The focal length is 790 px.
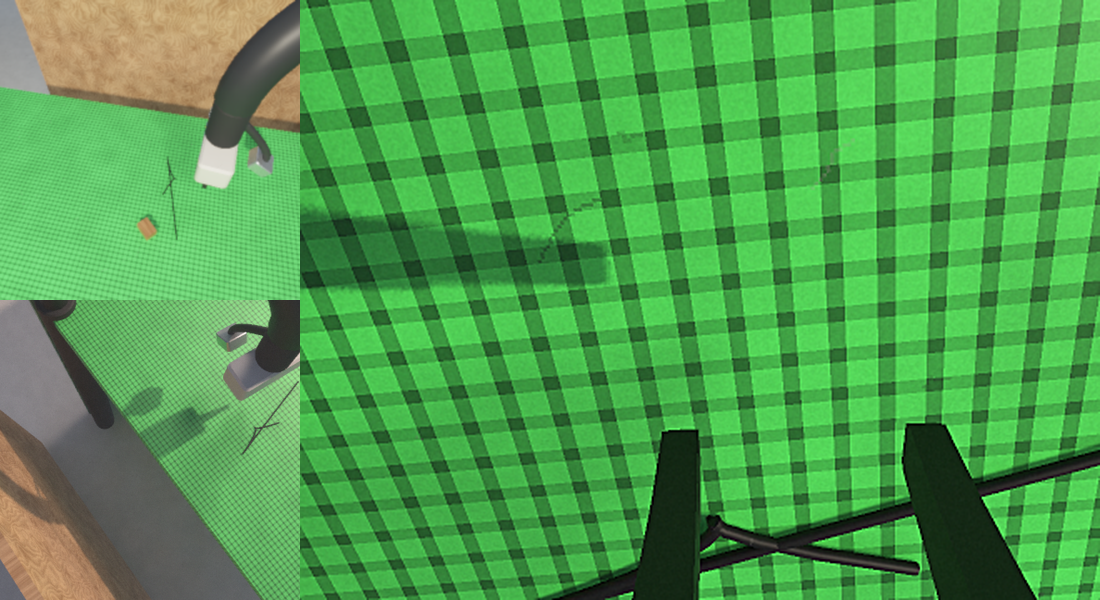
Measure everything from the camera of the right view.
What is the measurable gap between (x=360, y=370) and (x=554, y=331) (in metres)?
0.042

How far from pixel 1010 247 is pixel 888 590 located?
0.320ft

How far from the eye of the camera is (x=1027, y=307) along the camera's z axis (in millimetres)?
154

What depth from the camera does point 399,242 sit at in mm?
148

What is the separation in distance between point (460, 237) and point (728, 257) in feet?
0.163

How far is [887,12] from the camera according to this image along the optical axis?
0.126m

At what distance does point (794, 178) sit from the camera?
0.140 meters

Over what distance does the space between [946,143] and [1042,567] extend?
0.116 metres

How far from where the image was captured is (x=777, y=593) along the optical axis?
19.8 centimetres

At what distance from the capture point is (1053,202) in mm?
142

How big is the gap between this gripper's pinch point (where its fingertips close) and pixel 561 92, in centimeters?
7.0

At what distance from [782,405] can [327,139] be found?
0.100m

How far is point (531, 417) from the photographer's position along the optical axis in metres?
0.170

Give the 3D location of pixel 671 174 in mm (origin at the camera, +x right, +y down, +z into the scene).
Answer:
(-5, -22, 140)

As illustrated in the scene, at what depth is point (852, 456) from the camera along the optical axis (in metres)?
0.174

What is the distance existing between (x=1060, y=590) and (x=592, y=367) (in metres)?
0.132

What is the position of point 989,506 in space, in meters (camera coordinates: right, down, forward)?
(0.067, 0.048, 0.182)

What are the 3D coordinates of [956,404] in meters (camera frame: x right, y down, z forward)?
(0.054, 0.022, 0.166)

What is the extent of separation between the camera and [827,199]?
0.142 m
